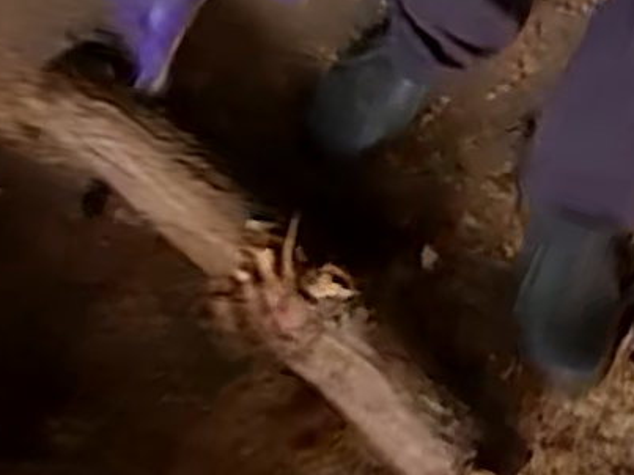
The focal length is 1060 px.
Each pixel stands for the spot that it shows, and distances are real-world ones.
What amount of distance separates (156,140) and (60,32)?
203mm

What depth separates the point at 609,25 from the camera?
77.1 cm

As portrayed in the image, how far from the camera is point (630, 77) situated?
2.397ft

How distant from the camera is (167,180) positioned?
2.785 feet

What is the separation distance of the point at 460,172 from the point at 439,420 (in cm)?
24.2

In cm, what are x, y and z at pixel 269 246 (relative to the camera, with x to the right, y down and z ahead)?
(-3.7, 0.7, 82.7)

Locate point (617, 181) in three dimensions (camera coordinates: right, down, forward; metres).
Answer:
(0.214, -0.040, 0.752)

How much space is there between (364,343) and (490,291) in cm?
16.2

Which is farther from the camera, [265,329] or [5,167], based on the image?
[5,167]

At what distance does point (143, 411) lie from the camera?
0.870m

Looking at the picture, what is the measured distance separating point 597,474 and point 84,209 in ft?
1.620

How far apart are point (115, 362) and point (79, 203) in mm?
161

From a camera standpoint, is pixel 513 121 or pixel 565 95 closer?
pixel 565 95

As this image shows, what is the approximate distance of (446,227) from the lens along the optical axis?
36.72 inches

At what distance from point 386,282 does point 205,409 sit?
0.183 m

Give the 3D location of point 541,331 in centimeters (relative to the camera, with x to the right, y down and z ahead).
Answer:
(17.7, 7.3, 83.2)

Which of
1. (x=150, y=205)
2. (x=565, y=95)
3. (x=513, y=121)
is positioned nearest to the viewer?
(x=565, y=95)

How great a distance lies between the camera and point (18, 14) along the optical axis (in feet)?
3.261

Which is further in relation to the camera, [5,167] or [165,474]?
[5,167]

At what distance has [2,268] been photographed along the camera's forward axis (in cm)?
90.5

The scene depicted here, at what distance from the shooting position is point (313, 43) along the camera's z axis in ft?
3.303

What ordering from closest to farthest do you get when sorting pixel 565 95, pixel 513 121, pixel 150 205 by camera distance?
pixel 565 95 → pixel 150 205 → pixel 513 121

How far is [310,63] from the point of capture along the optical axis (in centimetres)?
100.7
